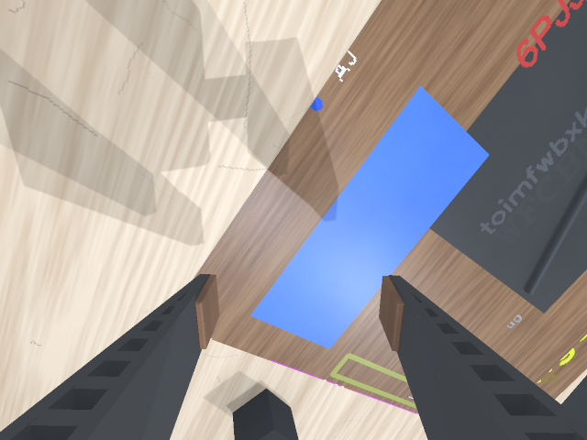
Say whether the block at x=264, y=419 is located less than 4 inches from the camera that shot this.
no
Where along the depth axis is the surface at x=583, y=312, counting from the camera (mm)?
Its depth is about 245 millimeters.
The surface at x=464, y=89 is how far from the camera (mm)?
154 millimeters from the camera.
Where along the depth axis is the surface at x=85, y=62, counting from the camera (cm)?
Estimated at 11.7 centimeters.
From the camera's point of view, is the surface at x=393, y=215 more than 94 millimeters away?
yes
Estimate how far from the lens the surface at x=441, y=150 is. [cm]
About 16.4 centimeters from the camera.
